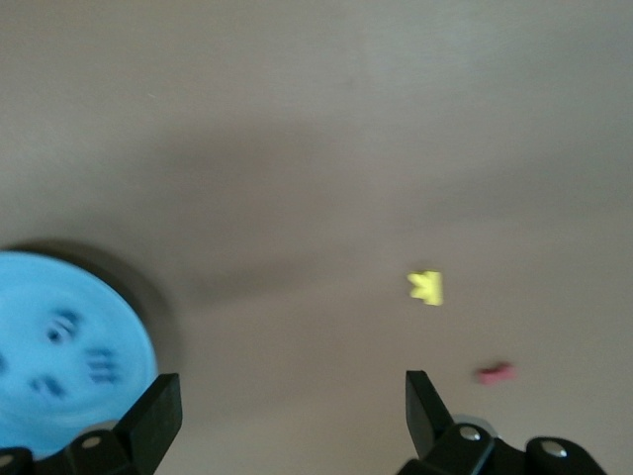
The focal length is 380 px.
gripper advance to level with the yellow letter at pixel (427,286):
175 mm.
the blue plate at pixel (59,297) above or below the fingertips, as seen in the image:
Above.
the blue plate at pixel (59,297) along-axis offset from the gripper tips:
162 mm.
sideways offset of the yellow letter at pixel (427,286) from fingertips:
Right by 109 mm.
